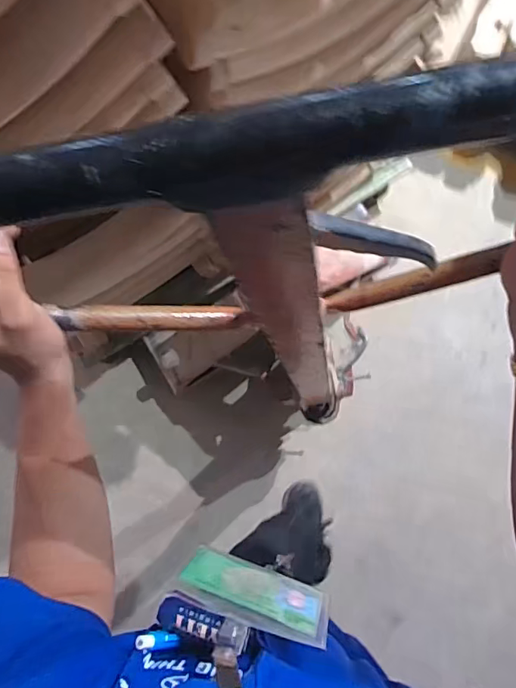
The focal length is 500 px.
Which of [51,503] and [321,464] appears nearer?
[51,503]

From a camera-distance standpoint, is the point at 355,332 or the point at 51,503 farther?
the point at 355,332

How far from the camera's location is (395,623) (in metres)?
1.326

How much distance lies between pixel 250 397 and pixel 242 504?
11.67 inches

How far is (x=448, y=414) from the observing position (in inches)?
51.64

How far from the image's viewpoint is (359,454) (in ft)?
4.489

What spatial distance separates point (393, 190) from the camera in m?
1.359

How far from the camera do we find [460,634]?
1.270 meters

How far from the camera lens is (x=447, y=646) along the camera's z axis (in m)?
1.282

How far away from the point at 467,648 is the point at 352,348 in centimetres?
82.8

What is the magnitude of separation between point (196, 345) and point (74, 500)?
745 millimetres

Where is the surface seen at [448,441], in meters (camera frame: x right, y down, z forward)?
(0.503, 0.257, 1.315)

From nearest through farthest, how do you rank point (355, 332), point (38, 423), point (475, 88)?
1. point (475, 88)
2. point (38, 423)
3. point (355, 332)

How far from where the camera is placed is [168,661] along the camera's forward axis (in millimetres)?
293

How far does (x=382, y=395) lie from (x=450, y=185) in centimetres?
61.3

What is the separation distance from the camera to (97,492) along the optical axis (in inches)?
16.36

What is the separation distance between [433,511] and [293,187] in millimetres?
1309

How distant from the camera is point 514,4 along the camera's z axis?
1.173 m

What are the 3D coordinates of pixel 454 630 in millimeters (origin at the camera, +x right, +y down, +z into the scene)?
(505, 737, 1279)

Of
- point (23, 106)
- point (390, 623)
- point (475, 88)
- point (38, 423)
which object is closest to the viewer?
point (475, 88)

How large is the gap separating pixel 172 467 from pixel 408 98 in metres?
1.345

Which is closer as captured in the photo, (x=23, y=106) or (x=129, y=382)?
(x=23, y=106)

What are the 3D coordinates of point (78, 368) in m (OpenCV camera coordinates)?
(-0.476, 0.065, 1.315)
